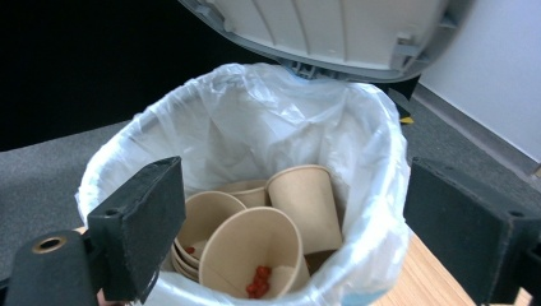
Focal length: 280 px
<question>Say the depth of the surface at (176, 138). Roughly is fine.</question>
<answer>255 mm</answer>
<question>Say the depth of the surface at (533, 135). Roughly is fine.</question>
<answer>1191 mm</answer>
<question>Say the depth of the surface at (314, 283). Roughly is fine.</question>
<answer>131 mm</answer>
